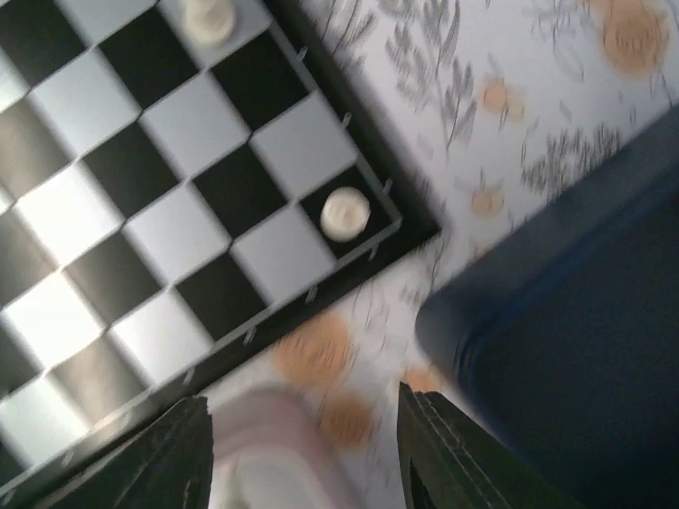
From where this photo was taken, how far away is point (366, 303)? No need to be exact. 21 cm.
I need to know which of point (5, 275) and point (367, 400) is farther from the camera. Point (367, 400).
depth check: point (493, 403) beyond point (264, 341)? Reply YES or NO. YES.
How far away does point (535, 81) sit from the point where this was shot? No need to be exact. 21 cm.
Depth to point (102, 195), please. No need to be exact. 18 cm.
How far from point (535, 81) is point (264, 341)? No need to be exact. 17 cm.
